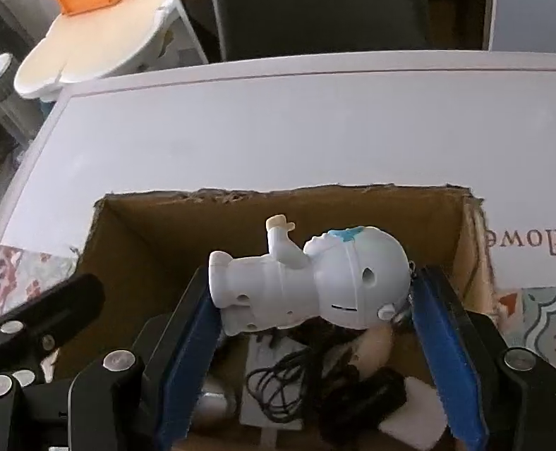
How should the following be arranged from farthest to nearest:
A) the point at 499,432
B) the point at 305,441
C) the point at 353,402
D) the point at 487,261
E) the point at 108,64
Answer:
1. the point at 108,64
2. the point at 305,441
3. the point at 353,402
4. the point at 487,261
5. the point at 499,432

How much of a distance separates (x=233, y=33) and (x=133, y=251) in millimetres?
633

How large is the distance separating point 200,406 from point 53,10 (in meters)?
1.914

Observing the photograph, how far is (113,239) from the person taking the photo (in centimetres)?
28.6

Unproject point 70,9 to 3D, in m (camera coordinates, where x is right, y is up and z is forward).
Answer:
(-0.783, 0.752, 1.315)

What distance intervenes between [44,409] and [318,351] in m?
0.239

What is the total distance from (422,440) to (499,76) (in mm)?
392

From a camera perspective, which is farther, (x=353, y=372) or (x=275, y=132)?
(x=275, y=132)

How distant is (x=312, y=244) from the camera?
11.3cm

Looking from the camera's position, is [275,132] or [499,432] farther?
[275,132]

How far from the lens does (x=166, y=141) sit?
20.10 inches

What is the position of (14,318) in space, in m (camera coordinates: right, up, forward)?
(-0.080, -0.031, 0.112)

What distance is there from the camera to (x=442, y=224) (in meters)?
0.243

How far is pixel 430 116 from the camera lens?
42.8cm

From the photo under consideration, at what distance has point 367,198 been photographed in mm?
230

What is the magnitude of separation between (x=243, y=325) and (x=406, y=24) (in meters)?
0.770

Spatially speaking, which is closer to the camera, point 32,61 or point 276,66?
point 276,66

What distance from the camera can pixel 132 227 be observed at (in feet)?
0.981

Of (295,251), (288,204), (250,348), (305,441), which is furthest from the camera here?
(250,348)

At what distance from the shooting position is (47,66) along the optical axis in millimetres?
1203

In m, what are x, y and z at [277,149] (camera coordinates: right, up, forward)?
(-0.001, 0.081, 0.460)

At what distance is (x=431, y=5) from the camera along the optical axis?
102.4 centimetres

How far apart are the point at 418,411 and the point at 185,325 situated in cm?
22.9
